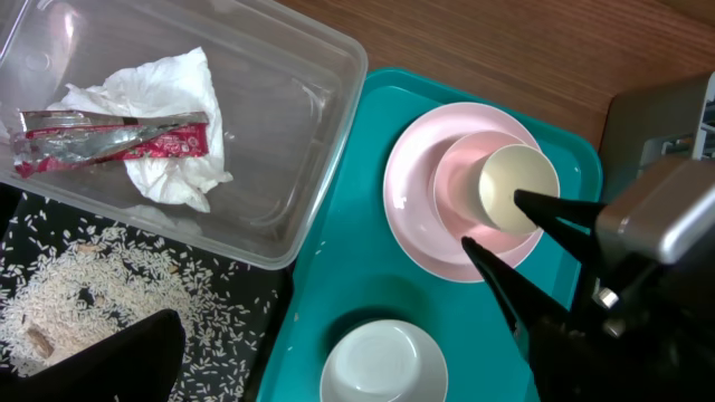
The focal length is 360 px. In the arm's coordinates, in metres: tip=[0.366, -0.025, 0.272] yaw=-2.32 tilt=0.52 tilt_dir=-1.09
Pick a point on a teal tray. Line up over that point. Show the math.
Teal tray: at (361, 284)
Spot straight below the gripper: (307, 243)
Gap right in the picture: about 0.056 m
Gap up in the picture: about -0.042 m
Picture right, in the arm's axes = (cos(yaw), sin(yaw)) = (cos(-2.32), sin(-2.32)) = (-0.681, -0.732)
Picture up, in the arm's axes = (-sin(yaw), cos(yaw)) = (0.732, -0.681)
Move = gap right * picture right + gap up * picture up = 0.056 * (-0.681, -0.732) + (-0.042) * (0.732, -0.681) = (-0.069, -0.012) m
Goal = tip + move = (0.366, -0.025) + (-0.069, -0.012) = (0.297, -0.037) m
Length of the move = sqrt((-0.069)^2 + (-0.012)^2) = 0.070 m
Lined up to begin with (within 0.02 m)? 0.070 >= 0.02, so no
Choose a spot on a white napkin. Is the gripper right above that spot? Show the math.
White napkin: at (164, 88)
Spot straight below the gripper: (307, 243)
Gap right in the picture: about -0.129 m
Gap up in the picture: about 0.139 m
Picture right, in the arm's axes = (cos(yaw), sin(yaw)) = (cos(-2.32), sin(-2.32)) = (-0.681, -0.732)
Picture up, in the arm's axes = (-sin(yaw), cos(yaw)) = (0.732, -0.681)
Move = gap right * picture right + gap up * picture up = -0.129 * (-0.681, -0.732) + 0.139 * (0.732, -0.681) = (0.190, 0.000) m
Goal = tip + move = (0.366, -0.025) + (0.190, 0.000) = (0.556, -0.025) m
Length of the move = sqrt(0.190^2 + 0.000^2) = 0.190 m
Lined up (within 0.02 m)? 0.190 >= 0.02, so no
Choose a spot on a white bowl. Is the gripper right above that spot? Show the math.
White bowl: at (385, 364)
Spot straight below the gripper: (307, 243)
Gap right in the picture: about 0.082 m
Gap up in the picture: about -0.125 m
Picture right, in the arm's axes = (cos(yaw), sin(yaw)) = (cos(-2.32), sin(-2.32)) = (-0.681, -0.732)
Picture up, in the arm's axes = (-sin(yaw), cos(yaw)) = (0.732, -0.681)
Move = gap right * picture right + gap up * picture up = 0.082 * (-0.681, -0.732) + (-0.125) * (0.732, -0.681) = (-0.147, 0.025) m
Goal = tip + move = (0.366, -0.025) + (-0.147, 0.025) = (0.219, 0.000) m
Length of the move = sqrt((-0.147)^2 + 0.025^2) = 0.149 m
Lined up (within 0.02 m)? 0.149 >= 0.02, so no
